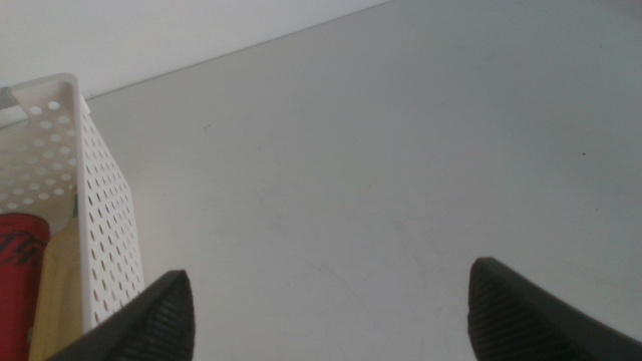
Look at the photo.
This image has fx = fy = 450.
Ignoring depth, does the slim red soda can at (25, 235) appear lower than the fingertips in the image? Nope.
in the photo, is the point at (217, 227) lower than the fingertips Nope.
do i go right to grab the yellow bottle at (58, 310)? nope
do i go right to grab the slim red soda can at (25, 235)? nope
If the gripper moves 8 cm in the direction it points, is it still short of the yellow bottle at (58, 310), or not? yep
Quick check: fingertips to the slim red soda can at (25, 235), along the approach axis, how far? 261 mm from the fingertips.
